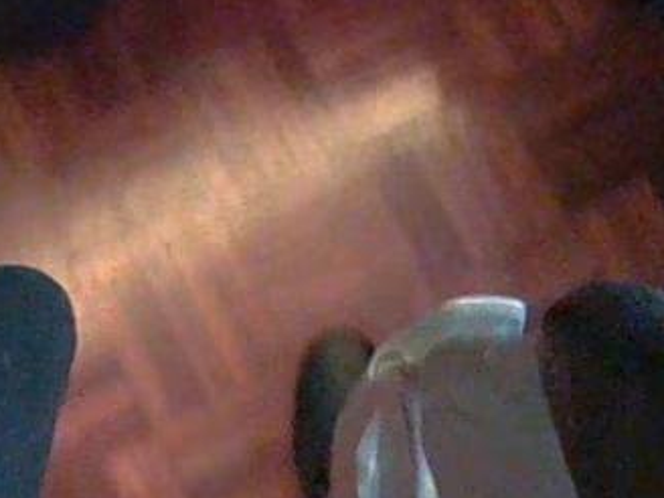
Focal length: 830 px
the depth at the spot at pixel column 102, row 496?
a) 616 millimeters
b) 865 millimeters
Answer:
a
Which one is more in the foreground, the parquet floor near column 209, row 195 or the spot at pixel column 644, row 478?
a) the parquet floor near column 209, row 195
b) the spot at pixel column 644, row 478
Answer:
b
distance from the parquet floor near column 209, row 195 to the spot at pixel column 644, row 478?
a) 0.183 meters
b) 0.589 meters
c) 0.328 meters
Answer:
b
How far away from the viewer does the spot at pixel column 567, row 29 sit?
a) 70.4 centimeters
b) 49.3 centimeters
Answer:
a
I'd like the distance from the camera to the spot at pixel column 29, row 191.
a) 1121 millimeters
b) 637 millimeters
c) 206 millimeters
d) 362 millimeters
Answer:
b
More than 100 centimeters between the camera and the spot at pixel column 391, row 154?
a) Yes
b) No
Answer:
b
